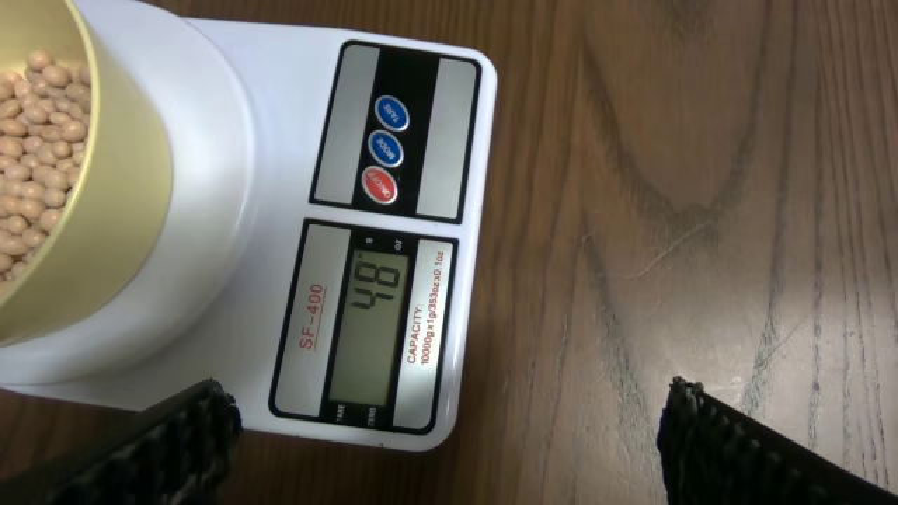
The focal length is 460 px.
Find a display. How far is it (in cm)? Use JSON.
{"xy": [375, 288], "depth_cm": 16.0}
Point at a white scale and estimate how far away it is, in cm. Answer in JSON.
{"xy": [295, 299], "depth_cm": 15.8}
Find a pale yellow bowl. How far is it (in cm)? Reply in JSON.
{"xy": [89, 260], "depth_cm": 11.4}
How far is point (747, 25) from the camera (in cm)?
19.2
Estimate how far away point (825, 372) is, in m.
0.162
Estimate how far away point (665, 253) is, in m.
0.174
